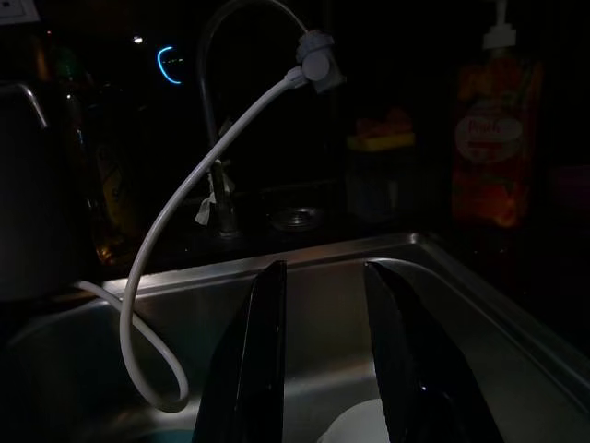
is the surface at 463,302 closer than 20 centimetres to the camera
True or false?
false
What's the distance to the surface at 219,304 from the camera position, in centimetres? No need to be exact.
49 centimetres
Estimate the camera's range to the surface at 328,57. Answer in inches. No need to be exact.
15 inches
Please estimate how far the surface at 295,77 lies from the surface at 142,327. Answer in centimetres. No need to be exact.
35 centimetres
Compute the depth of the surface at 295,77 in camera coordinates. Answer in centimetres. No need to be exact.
38 centimetres
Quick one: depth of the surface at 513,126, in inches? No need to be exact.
16 inches
